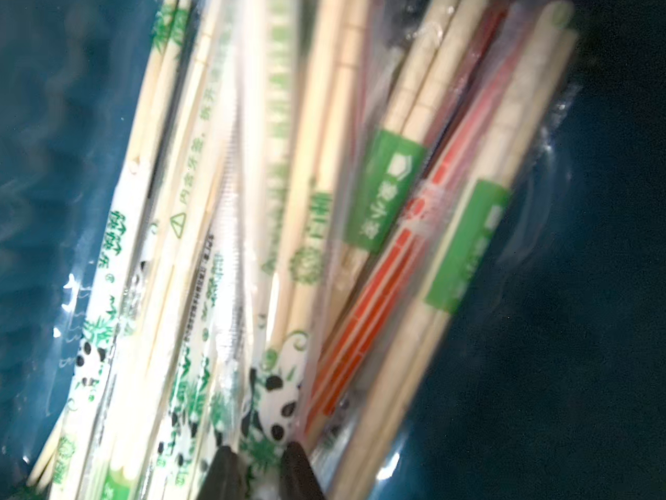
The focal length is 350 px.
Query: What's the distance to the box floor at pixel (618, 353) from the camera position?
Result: It's 8.6 centimeters away.
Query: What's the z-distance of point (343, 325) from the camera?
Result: It's about 9.4 centimeters away.
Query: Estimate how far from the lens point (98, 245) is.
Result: Point (98, 245) sits about 11.3 centimeters away.
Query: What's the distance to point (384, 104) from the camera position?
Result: I'd say 9.1 centimeters.
